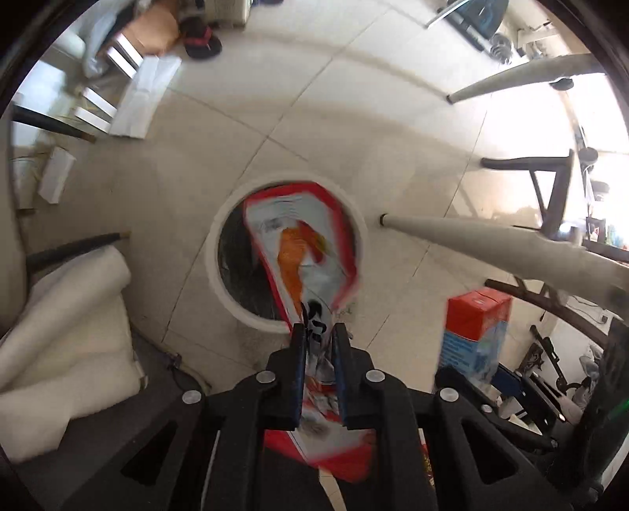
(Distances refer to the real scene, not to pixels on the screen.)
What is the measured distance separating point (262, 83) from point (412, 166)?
0.495 meters

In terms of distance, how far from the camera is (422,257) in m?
0.730

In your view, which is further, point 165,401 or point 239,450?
point 165,401

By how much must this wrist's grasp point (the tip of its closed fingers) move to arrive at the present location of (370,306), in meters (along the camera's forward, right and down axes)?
(0.595, 0.165, 0.084)

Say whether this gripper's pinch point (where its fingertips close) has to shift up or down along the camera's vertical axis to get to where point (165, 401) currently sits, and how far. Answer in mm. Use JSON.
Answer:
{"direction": "down", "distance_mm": 304}

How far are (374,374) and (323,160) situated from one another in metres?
0.598

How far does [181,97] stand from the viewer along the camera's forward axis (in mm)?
449

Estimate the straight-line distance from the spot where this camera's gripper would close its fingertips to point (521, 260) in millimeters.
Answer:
311

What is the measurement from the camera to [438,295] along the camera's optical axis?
0.789 meters

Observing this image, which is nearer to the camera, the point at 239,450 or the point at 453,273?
the point at 239,450

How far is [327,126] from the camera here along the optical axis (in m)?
0.566

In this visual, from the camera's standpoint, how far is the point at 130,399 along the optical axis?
14.28 inches

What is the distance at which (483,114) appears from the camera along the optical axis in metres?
0.655

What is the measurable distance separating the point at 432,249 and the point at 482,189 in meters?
0.344

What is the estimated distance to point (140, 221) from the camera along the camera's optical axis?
1.665 ft

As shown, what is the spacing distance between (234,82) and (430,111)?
0.611m

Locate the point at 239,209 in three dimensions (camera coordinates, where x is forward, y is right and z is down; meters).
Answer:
(0.352, -0.120, -0.089)

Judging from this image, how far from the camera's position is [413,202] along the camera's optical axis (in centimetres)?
67.6

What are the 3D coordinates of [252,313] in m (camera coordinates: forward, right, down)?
(0.391, -0.108, 0.078)

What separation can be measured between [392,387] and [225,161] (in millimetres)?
606

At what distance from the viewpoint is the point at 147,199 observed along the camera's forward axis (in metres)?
0.499

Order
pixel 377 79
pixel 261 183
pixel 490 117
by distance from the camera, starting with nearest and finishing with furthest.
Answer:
pixel 261 183
pixel 377 79
pixel 490 117

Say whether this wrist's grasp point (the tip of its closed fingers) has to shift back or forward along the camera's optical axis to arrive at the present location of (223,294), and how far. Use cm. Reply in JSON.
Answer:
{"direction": "forward", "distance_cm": 22.4}

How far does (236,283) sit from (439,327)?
78.0cm

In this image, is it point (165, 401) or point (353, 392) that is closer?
point (353, 392)

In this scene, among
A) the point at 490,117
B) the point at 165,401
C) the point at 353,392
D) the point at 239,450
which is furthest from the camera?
the point at 490,117

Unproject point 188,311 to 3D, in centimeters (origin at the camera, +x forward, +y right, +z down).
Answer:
(59.5, -35.7, 12.2)
